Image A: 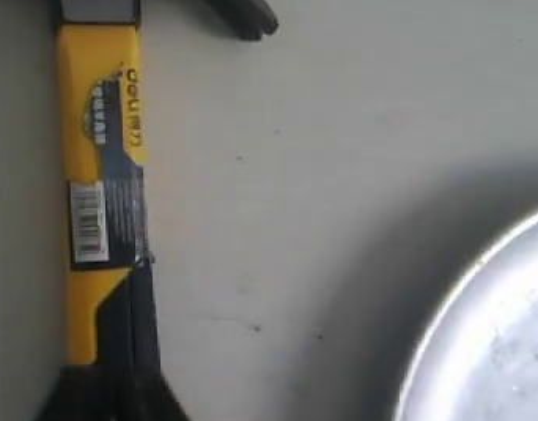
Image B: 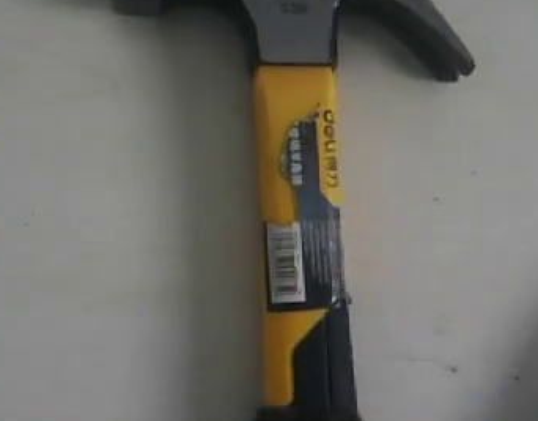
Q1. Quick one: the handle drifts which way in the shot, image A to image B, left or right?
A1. right

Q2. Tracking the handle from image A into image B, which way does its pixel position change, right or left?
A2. right

